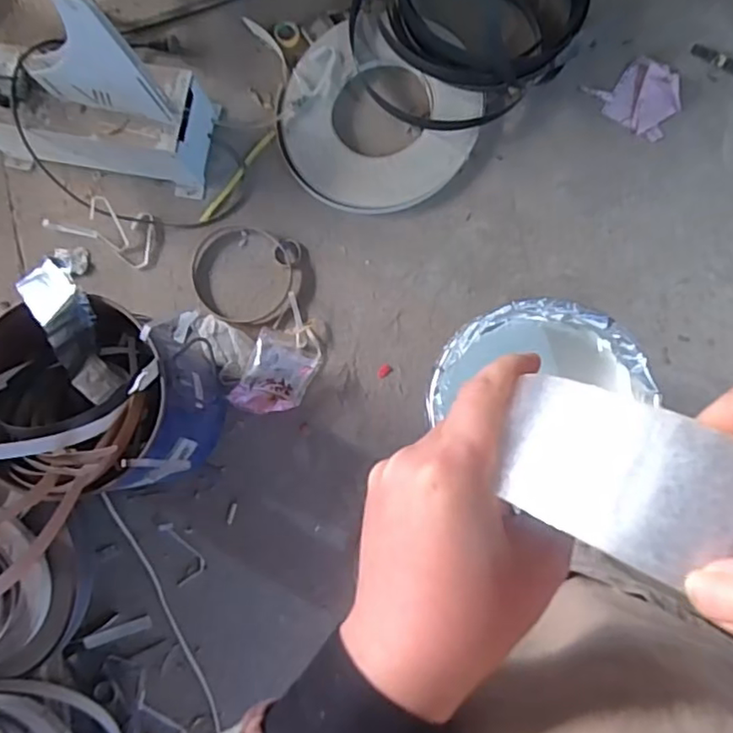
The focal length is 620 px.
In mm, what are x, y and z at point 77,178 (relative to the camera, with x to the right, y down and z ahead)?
(-614, -397, 1301)

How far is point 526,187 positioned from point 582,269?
0.194m

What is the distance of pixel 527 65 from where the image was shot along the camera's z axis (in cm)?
123.3

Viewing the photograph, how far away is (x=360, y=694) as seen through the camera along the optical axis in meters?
0.205

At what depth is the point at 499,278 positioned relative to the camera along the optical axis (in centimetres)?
122.0

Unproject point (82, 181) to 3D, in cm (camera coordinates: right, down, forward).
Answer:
(-60.0, -38.8, 129.5)

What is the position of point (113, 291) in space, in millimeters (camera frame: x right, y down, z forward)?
(-518, -152, 1247)

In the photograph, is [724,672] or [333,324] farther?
[333,324]

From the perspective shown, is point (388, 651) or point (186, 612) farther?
point (186, 612)

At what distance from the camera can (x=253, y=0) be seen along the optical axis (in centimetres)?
130.8

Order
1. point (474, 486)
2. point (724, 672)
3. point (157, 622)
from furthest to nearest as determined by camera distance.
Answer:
point (157, 622) > point (724, 672) > point (474, 486)

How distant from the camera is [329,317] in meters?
1.232

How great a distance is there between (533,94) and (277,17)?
0.547 meters

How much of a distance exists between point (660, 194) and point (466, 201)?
370 millimetres

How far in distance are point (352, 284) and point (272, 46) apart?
52.5cm

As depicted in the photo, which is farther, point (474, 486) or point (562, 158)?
point (562, 158)

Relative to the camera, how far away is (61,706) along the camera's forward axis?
103.6 centimetres

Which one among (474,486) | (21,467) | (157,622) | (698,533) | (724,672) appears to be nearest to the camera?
(698,533)

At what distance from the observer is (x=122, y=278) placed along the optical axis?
1.255 m

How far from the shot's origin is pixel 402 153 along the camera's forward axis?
1.246m

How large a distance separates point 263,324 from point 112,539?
1.719 feet

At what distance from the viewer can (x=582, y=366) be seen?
916 mm

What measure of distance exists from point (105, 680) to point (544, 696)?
1221mm
